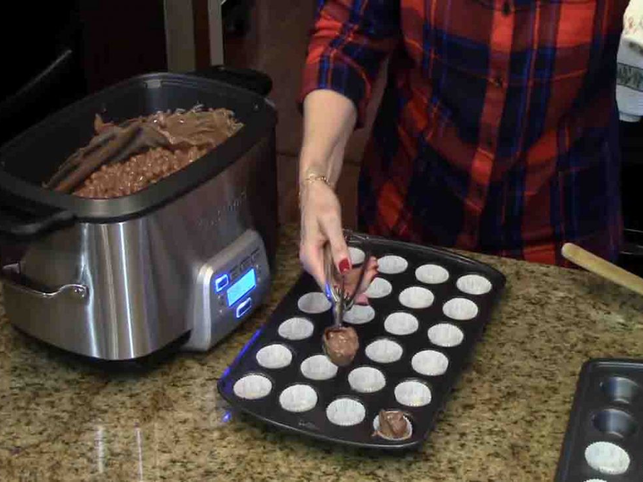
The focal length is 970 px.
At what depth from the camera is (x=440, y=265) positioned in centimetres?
113

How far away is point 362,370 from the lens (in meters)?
0.97

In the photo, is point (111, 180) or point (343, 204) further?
point (343, 204)

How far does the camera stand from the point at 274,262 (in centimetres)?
114

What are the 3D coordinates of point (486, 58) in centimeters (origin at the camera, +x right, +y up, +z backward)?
(20, 23, -120)

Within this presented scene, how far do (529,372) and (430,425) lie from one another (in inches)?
6.5

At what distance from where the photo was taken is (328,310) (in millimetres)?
1058

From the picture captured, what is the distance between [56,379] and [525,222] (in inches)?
26.6

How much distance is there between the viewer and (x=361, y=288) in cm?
101

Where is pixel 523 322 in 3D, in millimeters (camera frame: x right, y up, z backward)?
(225, -91, -1082)

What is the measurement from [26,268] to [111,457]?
22 centimetres

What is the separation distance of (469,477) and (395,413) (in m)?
0.09

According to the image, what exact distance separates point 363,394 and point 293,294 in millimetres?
188

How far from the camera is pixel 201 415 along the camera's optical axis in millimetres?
947

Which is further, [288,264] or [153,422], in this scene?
[288,264]

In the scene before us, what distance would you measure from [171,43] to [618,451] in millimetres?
1955

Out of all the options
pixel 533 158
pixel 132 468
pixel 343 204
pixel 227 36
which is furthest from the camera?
pixel 227 36

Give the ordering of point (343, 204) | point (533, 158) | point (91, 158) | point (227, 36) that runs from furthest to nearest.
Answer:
point (227, 36) → point (343, 204) → point (533, 158) → point (91, 158)

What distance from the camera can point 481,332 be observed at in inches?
40.6

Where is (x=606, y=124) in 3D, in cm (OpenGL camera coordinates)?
(39, 16, -132)

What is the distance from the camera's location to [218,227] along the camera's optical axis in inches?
39.5

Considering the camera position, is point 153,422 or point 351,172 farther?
point 351,172

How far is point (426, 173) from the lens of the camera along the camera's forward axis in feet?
4.42
